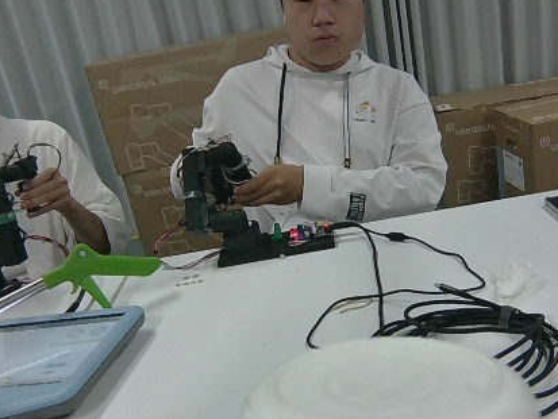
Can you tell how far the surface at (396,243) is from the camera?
~39.5 inches.

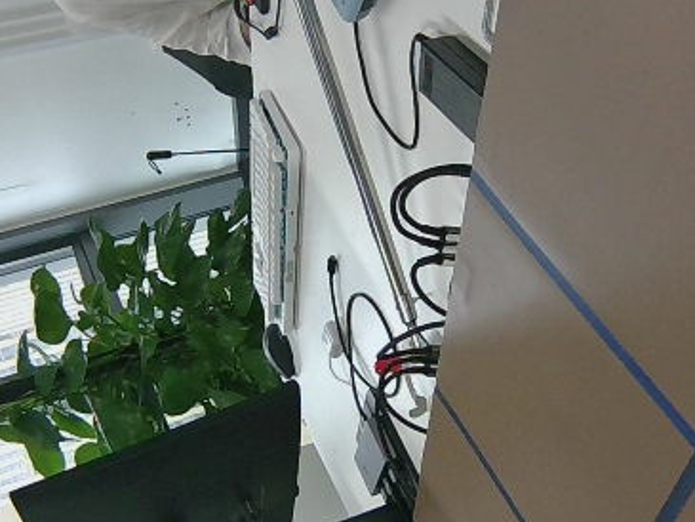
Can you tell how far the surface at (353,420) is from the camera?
~52.0 inches.

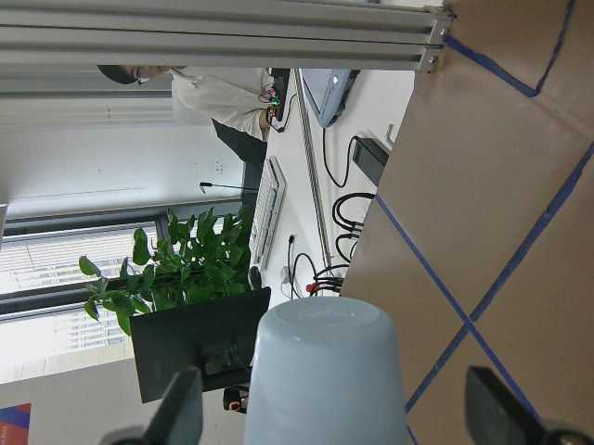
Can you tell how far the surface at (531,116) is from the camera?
~15.5 inches.

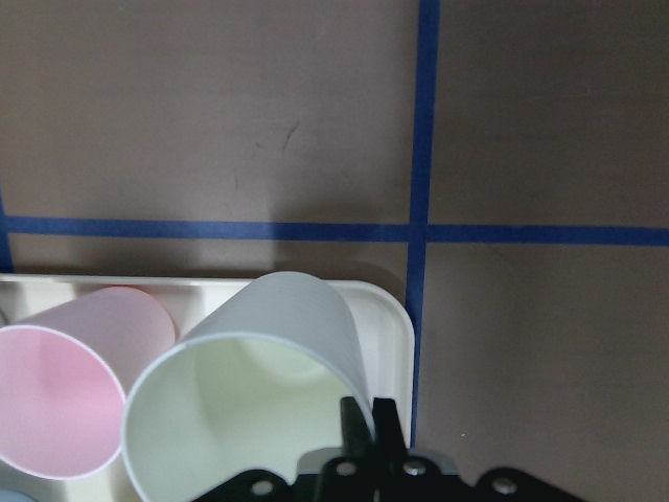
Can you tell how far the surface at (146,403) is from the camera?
~6.1 inches.

